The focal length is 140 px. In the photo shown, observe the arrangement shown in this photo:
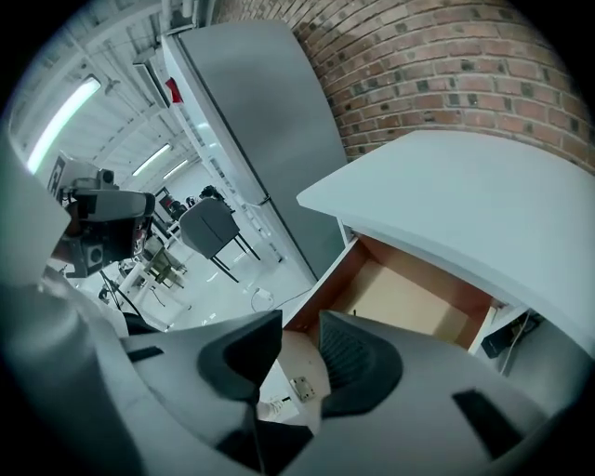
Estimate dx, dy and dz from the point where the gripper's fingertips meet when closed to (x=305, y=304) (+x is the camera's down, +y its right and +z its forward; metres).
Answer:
(0.084, 0.021, 0.179)

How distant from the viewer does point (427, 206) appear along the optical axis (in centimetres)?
11.2

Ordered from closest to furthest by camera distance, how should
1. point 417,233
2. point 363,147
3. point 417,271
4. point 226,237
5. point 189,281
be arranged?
point 417,233
point 417,271
point 363,147
point 226,237
point 189,281

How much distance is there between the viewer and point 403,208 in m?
0.124

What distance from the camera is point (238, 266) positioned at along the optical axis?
1710 millimetres

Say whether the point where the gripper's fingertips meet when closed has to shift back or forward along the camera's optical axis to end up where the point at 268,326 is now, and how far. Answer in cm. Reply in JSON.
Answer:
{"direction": "back", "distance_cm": 2.8}

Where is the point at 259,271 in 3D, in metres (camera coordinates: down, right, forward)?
(0.339, -0.429, 1.507)

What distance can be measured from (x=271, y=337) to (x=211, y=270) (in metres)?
2.272

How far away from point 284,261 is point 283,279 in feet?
0.688

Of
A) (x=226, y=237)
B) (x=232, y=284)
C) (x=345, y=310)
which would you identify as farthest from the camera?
(x=232, y=284)

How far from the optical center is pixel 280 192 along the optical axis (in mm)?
575

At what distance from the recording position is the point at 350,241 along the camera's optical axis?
1.005 ft

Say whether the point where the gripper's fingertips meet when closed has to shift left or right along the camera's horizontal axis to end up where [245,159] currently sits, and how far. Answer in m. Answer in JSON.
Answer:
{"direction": "left", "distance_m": 0.185}

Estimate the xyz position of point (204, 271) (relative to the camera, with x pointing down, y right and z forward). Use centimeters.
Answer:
(48.7, -149.1, 197.6)

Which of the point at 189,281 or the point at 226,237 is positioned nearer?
the point at 226,237

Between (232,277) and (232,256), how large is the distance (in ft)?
1.638

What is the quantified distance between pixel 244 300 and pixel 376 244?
138.4 cm

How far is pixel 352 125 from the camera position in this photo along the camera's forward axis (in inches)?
22.54

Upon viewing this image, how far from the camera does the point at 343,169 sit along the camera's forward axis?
10.37 inches

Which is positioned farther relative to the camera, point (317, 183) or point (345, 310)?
point (345, 310)

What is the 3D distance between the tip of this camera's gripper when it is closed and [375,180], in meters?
0.204

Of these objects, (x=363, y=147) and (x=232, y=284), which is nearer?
(x=363, y=147)

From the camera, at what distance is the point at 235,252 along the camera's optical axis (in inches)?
76.14

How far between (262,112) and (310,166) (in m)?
0.309

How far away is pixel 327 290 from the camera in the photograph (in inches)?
12.16

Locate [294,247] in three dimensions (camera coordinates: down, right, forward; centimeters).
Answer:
(3.8, -2.3, 73.0)

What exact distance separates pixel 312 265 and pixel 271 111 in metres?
0.801
